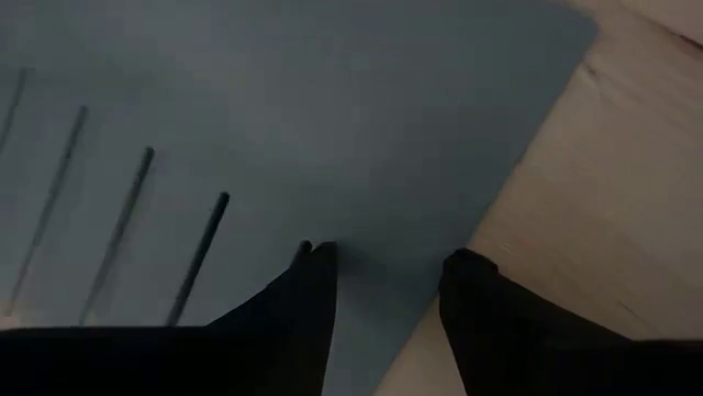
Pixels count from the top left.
In gripper coordinates, the offset from the fingertips to the grey slotted board near <349, 110> is 1 centimetre left, 4 centimetres up and 2 centimetres forward.
